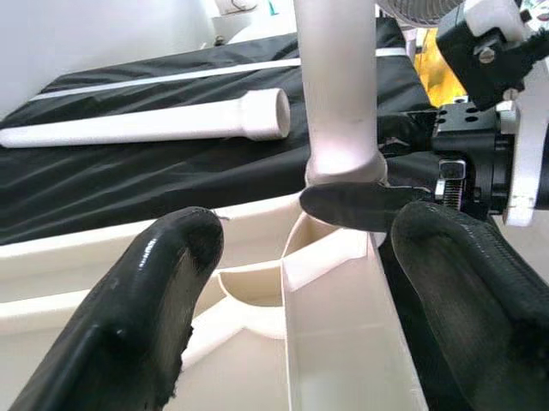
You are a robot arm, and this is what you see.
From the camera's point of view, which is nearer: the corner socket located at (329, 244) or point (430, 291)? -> point (430, 291)
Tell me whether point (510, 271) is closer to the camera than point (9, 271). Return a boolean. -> true
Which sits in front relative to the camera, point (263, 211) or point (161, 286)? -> point (161, 286)
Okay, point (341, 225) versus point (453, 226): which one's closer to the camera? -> point (453, 226)
